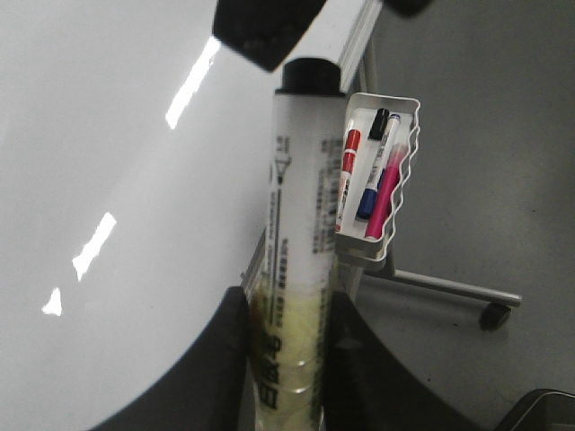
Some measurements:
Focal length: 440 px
depth order the spot at pixel x=368, y=21 vs the marker near x=300, y=206 - farther = spot at pixel x=368, y=21
the spot at pixel x=461, y=108 depth from viewpoint (centimetres) = 133
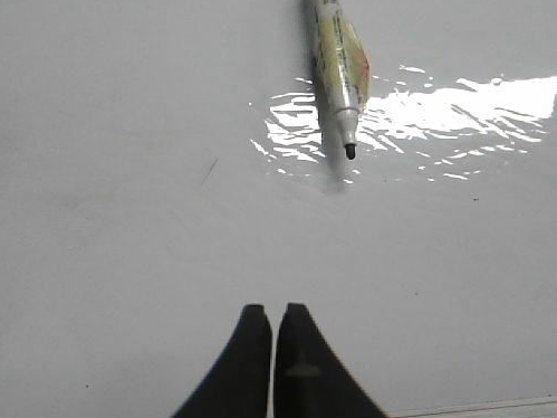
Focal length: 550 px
depth order the spot at pixel x=239, y=96 vs the spot at pixel x=94, y=326 - farther = spot at pixel x=239, y=96
the spot at pixel x=22, y=134 depth from viewpoint (centimetres) = 28
